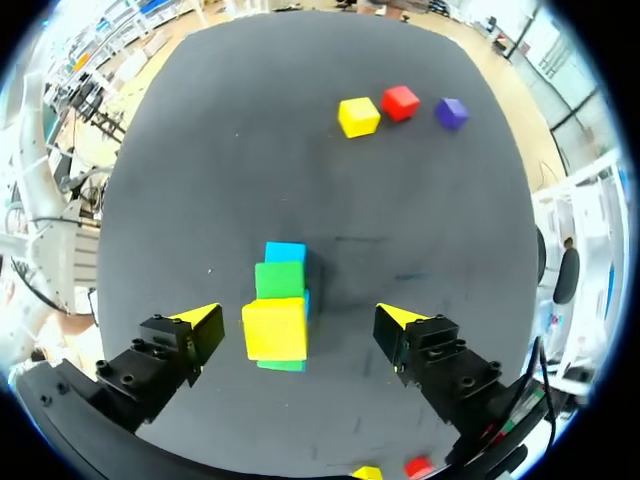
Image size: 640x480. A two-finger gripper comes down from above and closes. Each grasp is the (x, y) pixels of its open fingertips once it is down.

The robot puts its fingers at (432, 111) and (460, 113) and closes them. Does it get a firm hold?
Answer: Yes

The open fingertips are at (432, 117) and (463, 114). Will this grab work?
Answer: Yes

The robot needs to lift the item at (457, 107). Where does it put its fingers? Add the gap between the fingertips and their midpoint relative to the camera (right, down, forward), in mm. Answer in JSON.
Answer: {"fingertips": [[436, 96], [462, 139]], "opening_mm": 75, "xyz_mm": [187, -153, 200]}

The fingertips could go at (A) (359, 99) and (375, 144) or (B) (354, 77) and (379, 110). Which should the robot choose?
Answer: A

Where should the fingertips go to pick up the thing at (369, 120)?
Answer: [[336, 102], [367, 146]]

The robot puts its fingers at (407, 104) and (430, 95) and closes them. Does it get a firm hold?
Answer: No

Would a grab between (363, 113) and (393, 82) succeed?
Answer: No

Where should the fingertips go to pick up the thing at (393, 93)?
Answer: [[381, 86], [420, 129]]

